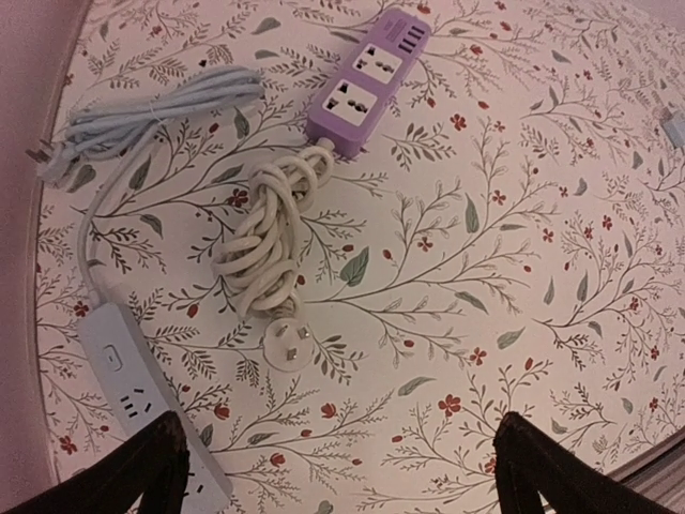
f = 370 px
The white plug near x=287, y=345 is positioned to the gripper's left.
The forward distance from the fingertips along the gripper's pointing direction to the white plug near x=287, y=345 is 15 cm.
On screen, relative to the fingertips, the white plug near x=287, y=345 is higher.
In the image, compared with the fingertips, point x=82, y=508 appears lower.
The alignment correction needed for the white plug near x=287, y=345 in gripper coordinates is 4 cm left and 9 cm down.
